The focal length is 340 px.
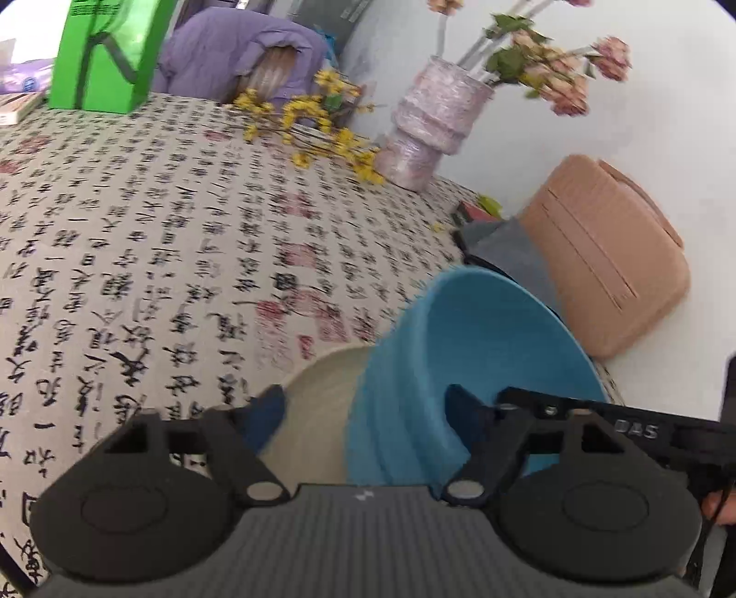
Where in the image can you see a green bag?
[106,55]

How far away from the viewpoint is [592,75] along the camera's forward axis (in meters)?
0.443

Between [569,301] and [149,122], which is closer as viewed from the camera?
[149,122]

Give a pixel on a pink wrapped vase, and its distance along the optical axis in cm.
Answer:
(428, 124), 49.8 cm

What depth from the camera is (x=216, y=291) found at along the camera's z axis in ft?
0.827

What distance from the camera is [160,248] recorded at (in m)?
0.251

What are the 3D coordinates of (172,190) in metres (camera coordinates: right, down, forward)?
(-0.204, -0.123, 0.306)

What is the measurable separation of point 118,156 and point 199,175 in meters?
0.113

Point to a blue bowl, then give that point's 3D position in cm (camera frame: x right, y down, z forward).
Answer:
(483,341), at (7.1, 2.1, 19.9)

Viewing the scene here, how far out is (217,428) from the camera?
0.266 feet

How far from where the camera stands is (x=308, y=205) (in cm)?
39.9

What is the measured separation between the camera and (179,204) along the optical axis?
296 millimetres

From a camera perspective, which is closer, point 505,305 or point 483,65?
point 505,305

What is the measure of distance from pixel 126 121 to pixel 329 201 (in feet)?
1.110

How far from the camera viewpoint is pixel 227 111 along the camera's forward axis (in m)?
0.505

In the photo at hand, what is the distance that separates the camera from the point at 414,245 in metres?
0.451

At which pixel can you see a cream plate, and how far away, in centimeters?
[322, 396], 20.5 centimeters

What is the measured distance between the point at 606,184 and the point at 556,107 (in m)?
0.144

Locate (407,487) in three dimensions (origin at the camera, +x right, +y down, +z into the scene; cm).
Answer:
(0.8, 3.6, 6.1)

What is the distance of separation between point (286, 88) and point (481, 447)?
1134 mm

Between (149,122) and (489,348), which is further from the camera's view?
(149,122)
